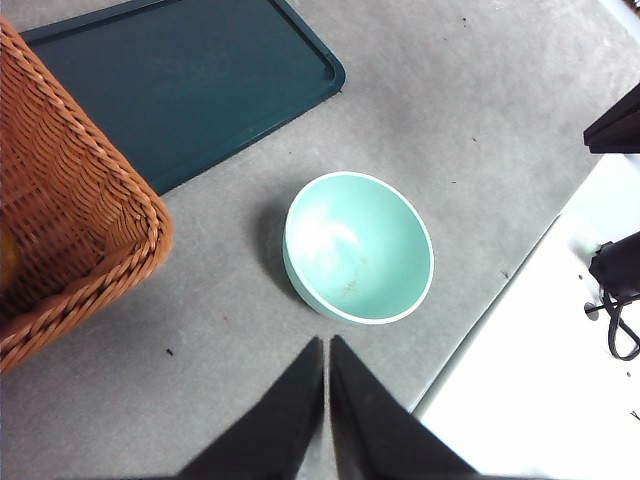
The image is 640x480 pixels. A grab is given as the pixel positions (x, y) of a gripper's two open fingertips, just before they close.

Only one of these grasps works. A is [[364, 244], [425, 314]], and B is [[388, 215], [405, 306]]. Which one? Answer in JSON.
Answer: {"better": "A", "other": "too_narrow"}

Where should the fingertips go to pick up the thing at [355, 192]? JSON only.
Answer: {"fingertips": [[275, 197], [314, 224]]}

